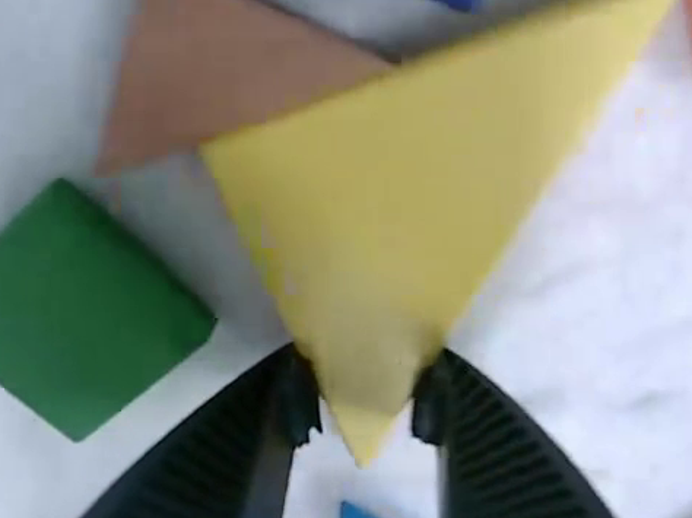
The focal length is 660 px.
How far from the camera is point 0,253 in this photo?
0.353 feet

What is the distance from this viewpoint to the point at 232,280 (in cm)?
12.0

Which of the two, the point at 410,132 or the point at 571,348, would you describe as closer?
the point at 410,132

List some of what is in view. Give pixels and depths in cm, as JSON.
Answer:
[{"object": "yellow triangle", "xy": [400, 200], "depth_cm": 10.6}]

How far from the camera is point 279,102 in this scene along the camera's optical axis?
0.326 ft

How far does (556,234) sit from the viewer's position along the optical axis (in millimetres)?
118

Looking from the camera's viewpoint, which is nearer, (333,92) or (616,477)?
(333,92)

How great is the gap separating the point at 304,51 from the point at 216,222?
0.035 m

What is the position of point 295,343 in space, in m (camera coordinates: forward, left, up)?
(0.121, 0.009, -0.016)

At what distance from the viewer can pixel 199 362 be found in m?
0.129

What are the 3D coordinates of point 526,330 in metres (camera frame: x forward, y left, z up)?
(0.129, -0.036, -0.014)

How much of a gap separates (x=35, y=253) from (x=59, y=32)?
3.4cm

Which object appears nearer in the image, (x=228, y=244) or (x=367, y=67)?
(x=367, y=67)

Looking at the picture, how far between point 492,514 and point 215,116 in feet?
0.225

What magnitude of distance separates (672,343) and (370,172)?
0.071m

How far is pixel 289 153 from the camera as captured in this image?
10.3 cm

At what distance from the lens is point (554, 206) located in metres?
0.115

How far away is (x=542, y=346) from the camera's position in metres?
0.130
